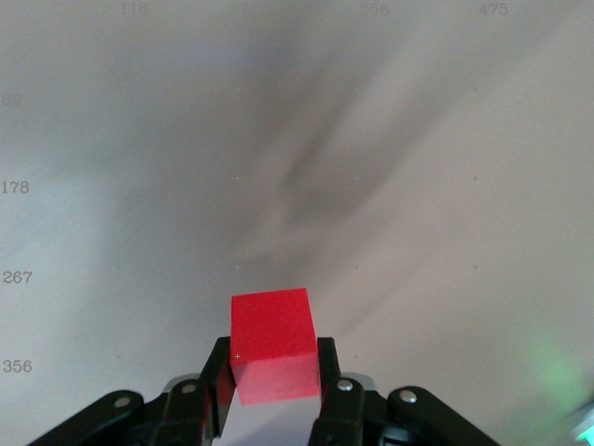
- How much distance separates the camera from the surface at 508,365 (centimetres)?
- about 38.8 cm
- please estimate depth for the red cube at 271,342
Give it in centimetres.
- about 14.7 cm
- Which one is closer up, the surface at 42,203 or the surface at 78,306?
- the surface at 42,203
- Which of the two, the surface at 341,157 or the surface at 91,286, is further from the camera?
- the surface at 91,286
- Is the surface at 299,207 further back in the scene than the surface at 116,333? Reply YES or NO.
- NO
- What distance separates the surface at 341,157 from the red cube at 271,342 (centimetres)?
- about 10.6 cm
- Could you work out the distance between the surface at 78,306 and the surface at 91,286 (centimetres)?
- about 2.2 cm
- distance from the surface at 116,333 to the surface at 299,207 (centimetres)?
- about 16.7 cm
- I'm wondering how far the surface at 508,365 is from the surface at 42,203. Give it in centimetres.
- about 44.6 cm
